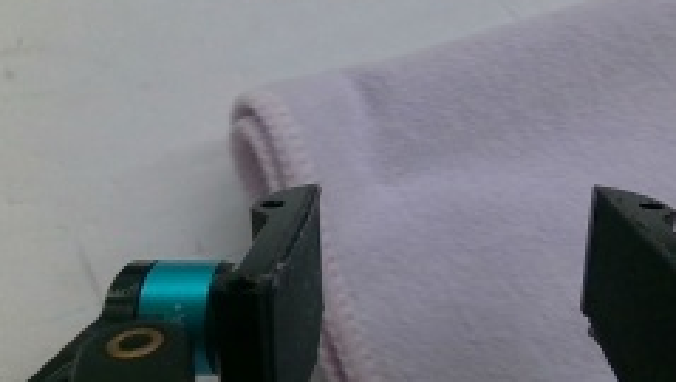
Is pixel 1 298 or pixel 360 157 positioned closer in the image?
pixel 1 298

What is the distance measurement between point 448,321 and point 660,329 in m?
0.052

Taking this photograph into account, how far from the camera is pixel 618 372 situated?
0.288 feet

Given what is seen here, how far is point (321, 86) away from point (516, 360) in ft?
0.285

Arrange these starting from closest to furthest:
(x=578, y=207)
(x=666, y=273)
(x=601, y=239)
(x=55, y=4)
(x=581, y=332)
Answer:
(x=666, y=273)
(x=601, y=239)
(x=581, y=332)
(x=578, y=207)
(x=55, y=4)

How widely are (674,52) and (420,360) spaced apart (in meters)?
0.152

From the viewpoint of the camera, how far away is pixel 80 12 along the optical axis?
0.180 metres

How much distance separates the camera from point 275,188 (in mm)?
136

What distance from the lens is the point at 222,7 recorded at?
0.189 meters

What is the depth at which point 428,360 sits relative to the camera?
0.122 meters

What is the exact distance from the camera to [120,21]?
180mm

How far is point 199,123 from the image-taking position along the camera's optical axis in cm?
16.1

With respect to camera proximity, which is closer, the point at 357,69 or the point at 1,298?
the point at 1,298

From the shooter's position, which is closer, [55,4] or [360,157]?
[360,157]

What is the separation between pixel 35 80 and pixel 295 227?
0.108m

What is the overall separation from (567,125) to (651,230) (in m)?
0.102

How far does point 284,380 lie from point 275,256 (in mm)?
15

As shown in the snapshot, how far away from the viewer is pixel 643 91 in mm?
190

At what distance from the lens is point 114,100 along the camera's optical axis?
0.163m

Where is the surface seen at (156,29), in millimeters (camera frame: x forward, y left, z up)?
(180, 50, 45)

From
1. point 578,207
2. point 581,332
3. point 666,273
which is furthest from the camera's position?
point 578,207

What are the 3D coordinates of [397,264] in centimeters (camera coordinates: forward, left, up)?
(13.6, -1.4, -1.6)

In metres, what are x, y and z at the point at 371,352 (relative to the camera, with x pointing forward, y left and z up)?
(0.108, -0.006, -0.029)
